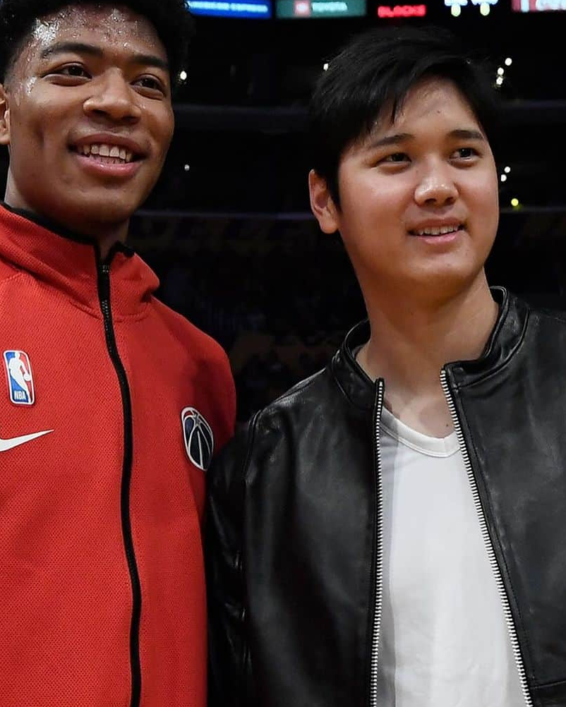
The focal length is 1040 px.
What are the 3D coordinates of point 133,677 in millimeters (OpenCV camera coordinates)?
(-239, 516, 1643)

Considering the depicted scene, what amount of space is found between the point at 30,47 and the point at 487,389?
106 cm

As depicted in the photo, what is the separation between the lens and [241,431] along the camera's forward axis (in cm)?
203

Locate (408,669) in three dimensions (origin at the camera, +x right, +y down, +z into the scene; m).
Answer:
(0.20, 0.52, 1.69)

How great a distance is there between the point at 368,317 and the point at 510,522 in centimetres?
53

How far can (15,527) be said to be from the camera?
1.61m

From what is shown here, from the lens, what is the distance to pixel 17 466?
165cm

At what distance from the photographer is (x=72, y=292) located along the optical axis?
189 cm

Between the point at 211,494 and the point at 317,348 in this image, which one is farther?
the point at 317,348

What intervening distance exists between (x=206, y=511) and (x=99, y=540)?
35 cm

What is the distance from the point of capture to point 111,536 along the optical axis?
1.69 m

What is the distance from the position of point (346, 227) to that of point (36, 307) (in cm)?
59

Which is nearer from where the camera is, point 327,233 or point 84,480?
point 84,480

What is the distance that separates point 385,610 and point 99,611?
474 mm

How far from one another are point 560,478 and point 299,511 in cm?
45

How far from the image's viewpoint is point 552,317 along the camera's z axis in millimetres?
1873

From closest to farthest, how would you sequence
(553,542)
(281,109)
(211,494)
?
(553,542), (211,494), (281,109)

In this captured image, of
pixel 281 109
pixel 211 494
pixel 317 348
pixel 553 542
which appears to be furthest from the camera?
pixel 281 109

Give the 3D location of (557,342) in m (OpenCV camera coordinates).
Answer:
(0.48, -0.02, 1.82)

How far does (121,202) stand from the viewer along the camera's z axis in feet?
6.39

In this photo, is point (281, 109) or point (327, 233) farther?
point (281, 109)

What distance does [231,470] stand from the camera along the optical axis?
6.46 ft

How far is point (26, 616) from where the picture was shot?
1.58 metres
